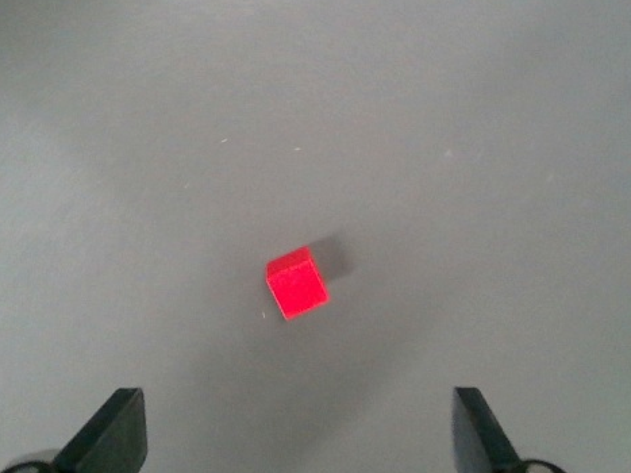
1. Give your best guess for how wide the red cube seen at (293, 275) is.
approximately 3.8 centimetres
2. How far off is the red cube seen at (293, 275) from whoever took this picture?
approximately 38.1 centimetres
